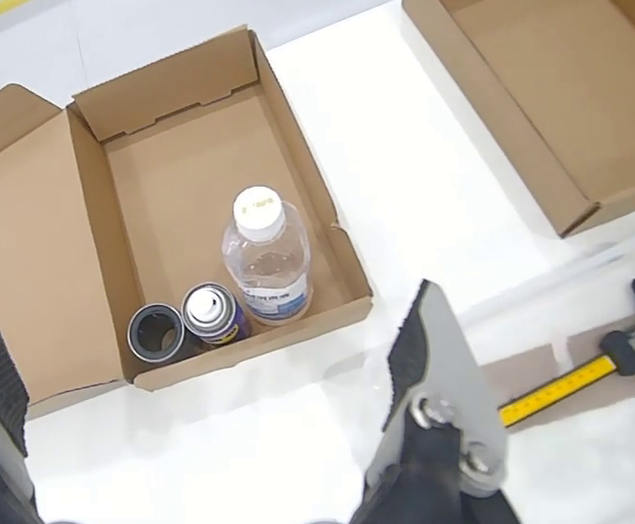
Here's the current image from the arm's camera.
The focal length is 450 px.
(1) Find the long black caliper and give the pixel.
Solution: I can't spot any long black caliper.
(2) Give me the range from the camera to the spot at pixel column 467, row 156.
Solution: About 494 mm from the camera.
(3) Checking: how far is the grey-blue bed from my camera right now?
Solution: I can't see the grey-blue bed here.
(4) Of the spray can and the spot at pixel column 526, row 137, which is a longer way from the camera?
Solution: the spot at pixel column 526, row 137
